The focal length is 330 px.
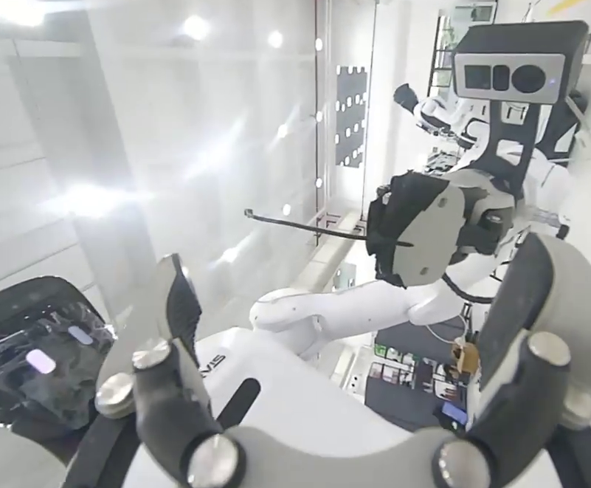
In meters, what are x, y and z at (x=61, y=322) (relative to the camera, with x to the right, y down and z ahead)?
(-0.319, 0.109, 0.518)

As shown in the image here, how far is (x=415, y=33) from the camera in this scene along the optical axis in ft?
22.374

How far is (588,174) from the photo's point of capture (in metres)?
1.976

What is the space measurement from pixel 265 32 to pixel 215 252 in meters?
4.441

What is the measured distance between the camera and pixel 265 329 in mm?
591

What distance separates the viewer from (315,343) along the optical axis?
23.90 inches

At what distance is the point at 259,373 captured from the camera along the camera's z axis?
0.421m

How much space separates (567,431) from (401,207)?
10.7cm

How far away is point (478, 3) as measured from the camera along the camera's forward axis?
19.404 feet

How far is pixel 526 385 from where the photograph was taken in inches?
2.50

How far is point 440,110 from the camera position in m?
2.588

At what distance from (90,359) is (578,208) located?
9.203 feet

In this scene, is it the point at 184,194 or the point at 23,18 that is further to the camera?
the point at 184,194

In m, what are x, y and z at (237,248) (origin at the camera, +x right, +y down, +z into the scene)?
(-1.048, 0.072, 6.575)

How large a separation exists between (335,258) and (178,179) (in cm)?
396.7

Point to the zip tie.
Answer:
(297, 224)

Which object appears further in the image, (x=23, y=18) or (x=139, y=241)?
(x=139, y=241)

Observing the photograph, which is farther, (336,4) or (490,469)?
(336,4)
